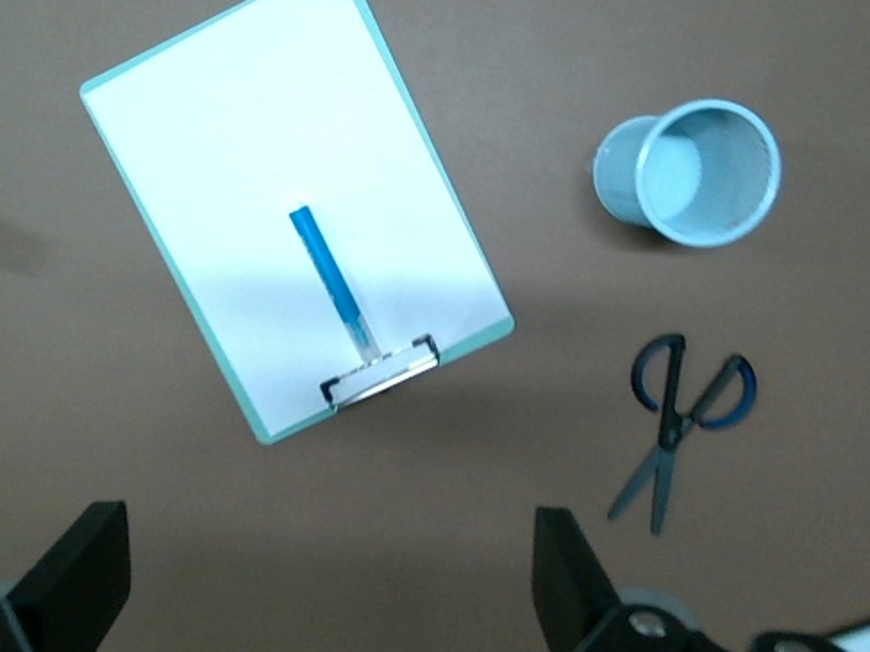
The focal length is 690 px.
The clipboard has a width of 0.222 m.
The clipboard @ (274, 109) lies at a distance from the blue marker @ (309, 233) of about 0.096 m.
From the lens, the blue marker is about 0.515 m away.
